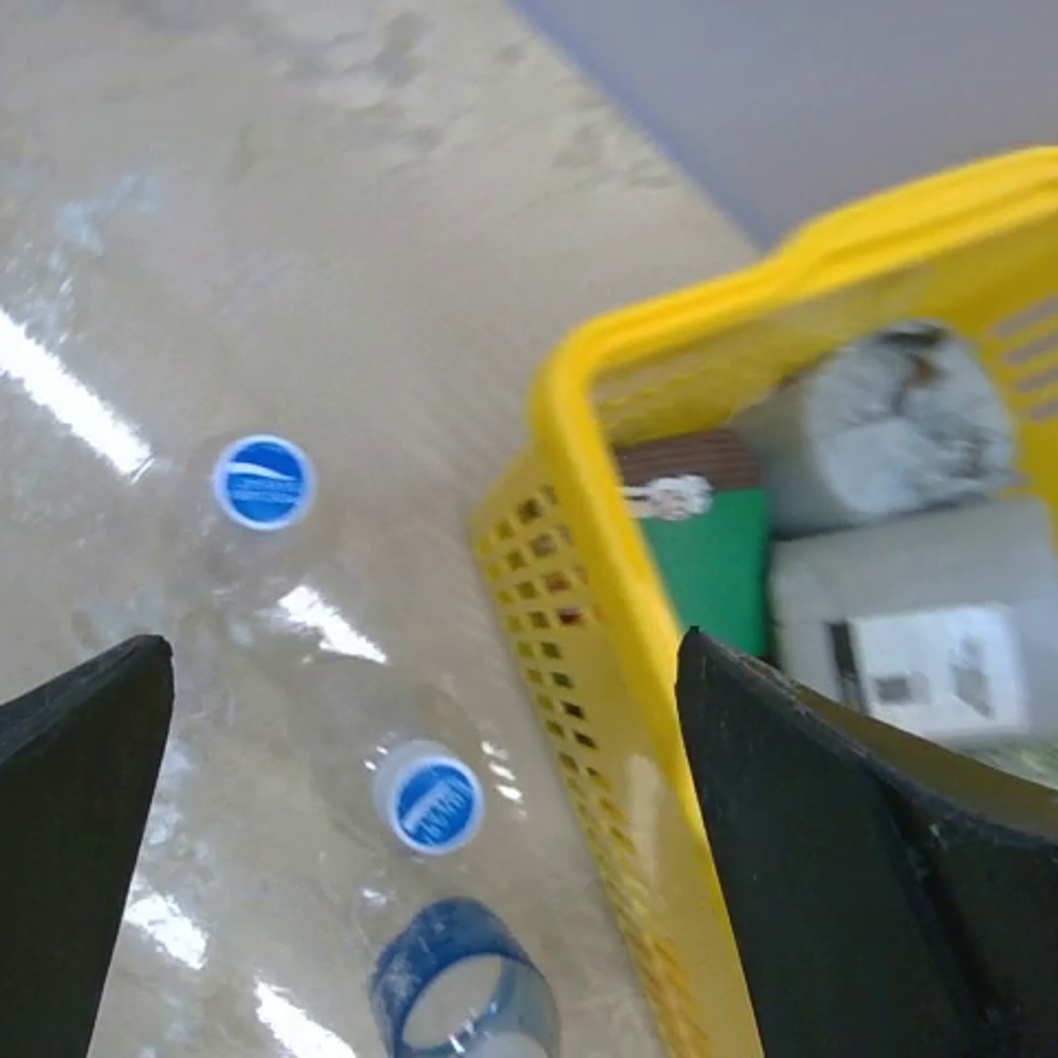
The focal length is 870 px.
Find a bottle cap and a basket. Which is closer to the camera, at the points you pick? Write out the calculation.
Bottle cap: at (263, 474), depth ≈ 25.4 cm
Basket: at (997, 247), depth ≈ 32.8 cm
Compare the depths: 25.4 < 32.8
Closer: bottle cap
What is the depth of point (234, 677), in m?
0.455
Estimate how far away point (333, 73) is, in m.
0.498
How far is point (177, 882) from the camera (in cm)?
43.8
